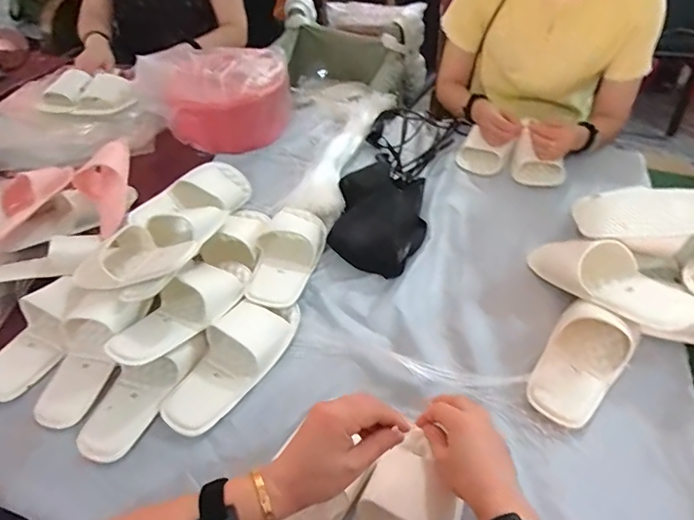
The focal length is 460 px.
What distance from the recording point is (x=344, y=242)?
2.478ft

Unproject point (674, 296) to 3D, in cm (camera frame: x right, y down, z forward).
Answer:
(42.1, 4.6, 59.4)

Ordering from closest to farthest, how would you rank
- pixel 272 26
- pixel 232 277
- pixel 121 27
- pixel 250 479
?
pixel 250 479
pixel 232 277
pixel 121 27
pixel 272 26

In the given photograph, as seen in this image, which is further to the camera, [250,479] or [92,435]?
[92,435]

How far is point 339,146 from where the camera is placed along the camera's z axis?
95.1cm

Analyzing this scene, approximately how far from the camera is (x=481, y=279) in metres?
0.73

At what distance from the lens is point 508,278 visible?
73.3cm

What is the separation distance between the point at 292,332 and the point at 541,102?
31.76 inches

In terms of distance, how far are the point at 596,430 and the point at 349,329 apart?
1.077 feet

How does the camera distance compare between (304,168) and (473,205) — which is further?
(304,168)

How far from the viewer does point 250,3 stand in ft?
4.66

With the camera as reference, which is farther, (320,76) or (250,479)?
(320,76)

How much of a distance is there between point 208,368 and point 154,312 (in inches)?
4.55

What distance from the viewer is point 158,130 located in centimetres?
105.9

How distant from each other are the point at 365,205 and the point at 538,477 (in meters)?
0.47

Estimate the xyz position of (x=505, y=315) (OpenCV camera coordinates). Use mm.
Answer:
(235, 82, 685)

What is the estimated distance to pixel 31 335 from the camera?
66.9 centimetres

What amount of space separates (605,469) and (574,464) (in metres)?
0.03

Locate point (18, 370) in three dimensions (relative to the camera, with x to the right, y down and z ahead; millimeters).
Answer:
(-453, 153, 638)

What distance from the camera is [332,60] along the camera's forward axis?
1520 millimetres

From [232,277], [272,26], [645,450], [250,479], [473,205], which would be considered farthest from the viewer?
[272,26]

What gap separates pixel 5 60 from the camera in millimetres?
1397

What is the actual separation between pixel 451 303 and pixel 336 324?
0.584 ft
